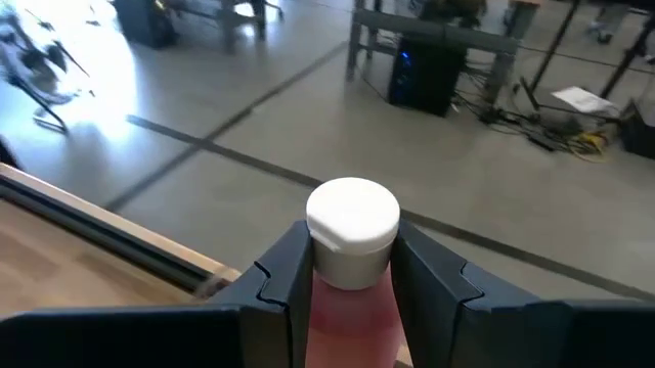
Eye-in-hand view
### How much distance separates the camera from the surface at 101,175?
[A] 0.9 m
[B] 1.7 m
[B]

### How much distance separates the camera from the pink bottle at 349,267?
0.1 m

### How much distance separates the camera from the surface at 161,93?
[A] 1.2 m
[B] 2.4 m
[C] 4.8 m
[B]

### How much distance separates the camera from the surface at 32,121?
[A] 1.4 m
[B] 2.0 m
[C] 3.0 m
[B]

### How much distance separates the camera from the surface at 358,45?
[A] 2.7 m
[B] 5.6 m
[A]

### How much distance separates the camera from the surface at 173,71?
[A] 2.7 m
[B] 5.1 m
[A]

